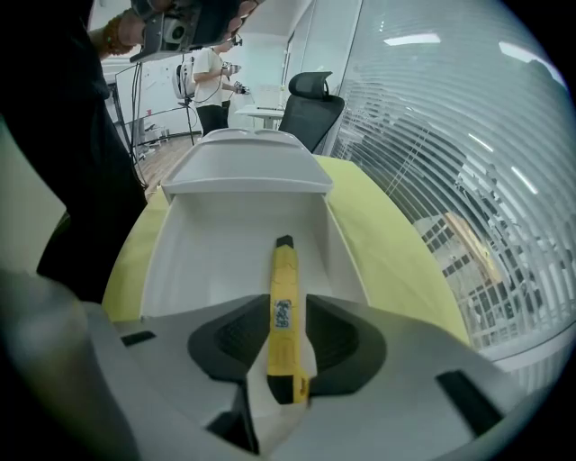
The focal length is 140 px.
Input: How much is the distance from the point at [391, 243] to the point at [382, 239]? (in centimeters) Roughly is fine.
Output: About 2 cm apart.
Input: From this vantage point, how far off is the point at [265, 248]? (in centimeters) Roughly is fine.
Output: 17 cm from the camera.
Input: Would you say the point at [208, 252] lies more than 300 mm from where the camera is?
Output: no
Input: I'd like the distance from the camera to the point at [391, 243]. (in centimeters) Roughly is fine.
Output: It's about 23 cm away.
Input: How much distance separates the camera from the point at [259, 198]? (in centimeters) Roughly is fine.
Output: The point at [259, 198] sits about 17 cm away.
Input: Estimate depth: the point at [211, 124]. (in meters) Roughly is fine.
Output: The depth is 1.26 m.
